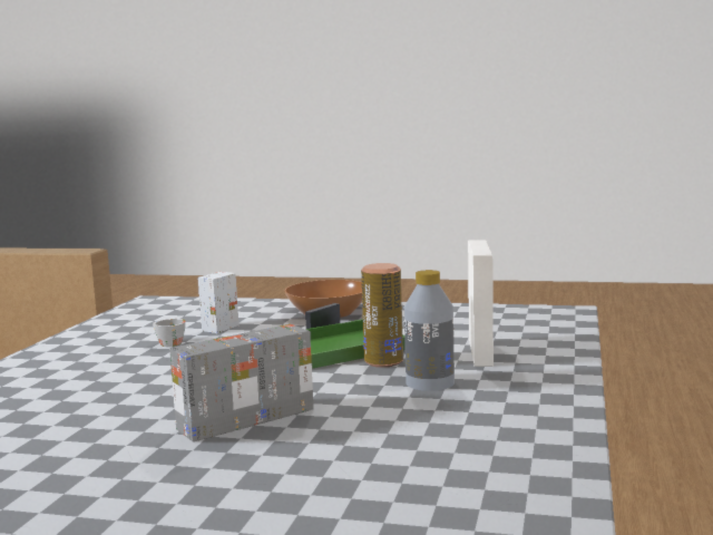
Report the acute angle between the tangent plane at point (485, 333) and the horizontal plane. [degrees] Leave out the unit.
90
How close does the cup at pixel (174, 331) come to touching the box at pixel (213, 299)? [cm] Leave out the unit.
5.2
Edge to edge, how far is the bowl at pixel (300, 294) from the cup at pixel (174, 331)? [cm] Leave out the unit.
18.8
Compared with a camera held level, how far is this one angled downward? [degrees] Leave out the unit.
11
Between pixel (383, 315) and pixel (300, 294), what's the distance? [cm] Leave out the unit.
38.2
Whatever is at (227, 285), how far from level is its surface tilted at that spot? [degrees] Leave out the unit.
90
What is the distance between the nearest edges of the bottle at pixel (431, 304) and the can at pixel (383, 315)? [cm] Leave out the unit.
5.0
